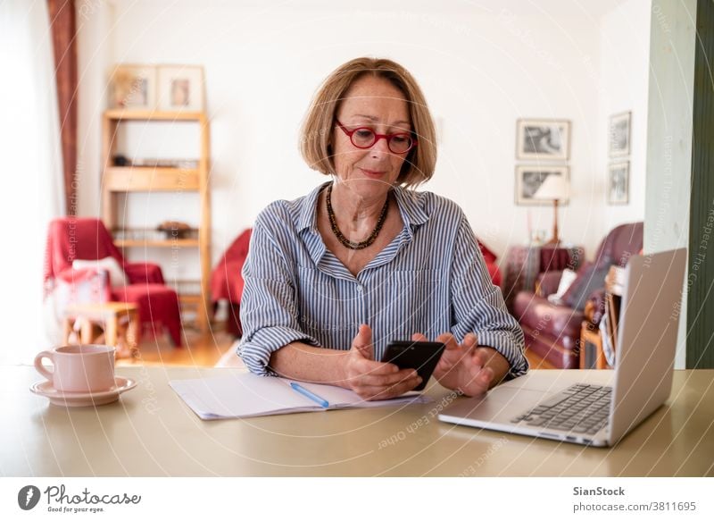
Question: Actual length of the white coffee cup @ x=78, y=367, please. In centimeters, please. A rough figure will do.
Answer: 12 centimeters

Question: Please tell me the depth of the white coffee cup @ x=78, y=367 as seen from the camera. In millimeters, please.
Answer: 1540 millimeters

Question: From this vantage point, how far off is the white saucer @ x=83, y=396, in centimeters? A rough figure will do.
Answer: 151 centimeters

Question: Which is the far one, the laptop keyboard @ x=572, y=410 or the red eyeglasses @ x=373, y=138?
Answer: The red eyeglasses

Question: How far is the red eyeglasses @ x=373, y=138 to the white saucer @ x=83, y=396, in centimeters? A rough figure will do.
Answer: 70 centimeters

